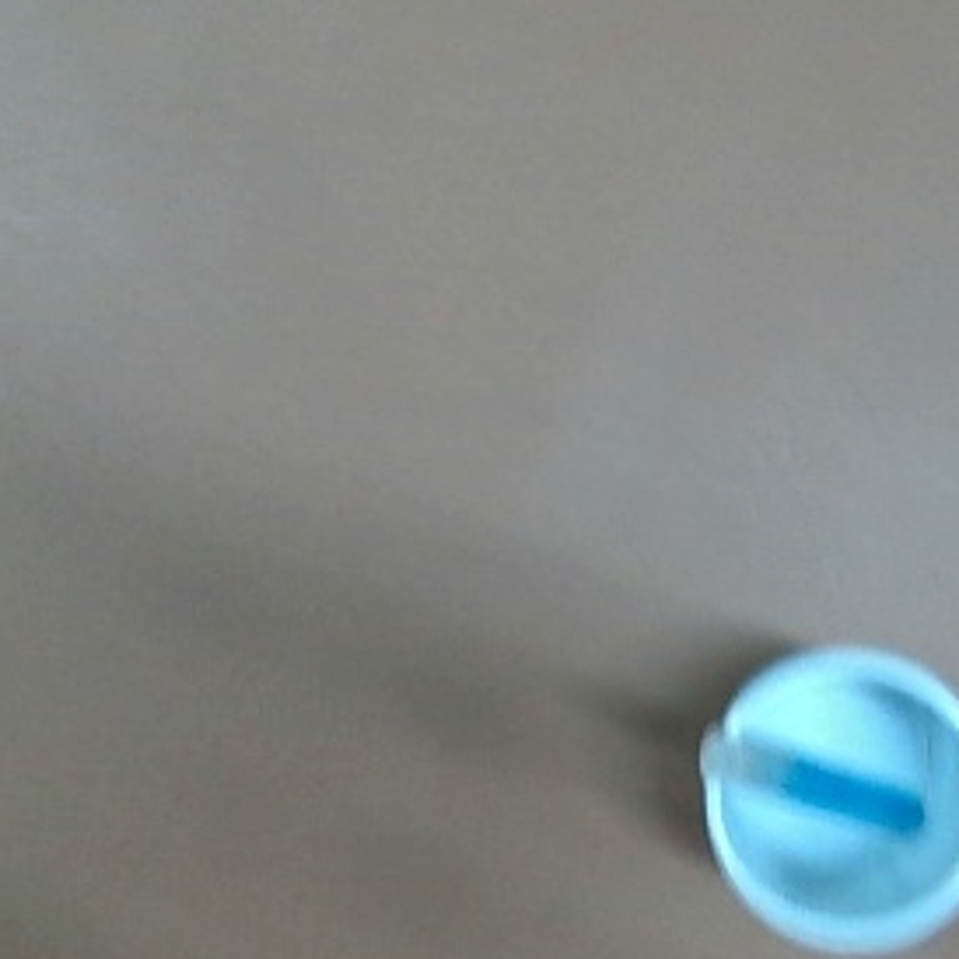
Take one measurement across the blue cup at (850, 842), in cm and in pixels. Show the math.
True size ≈ 9.4 cm
Endpoints: (850, 649), (850, 953)
Size in pixels = 953 - 649 = 304 px
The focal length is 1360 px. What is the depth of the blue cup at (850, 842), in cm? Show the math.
Depth = focal length · true size / size in pixels = 1360 · 9.4 / 304 = 42.1 cm
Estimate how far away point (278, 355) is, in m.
0.540
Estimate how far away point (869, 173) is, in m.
0.513
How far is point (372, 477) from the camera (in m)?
0.535
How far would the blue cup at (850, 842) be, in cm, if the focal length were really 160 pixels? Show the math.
Depth = focal length · true size / size in pixels = 160 · 9.4 / 304 = 4.9 cm
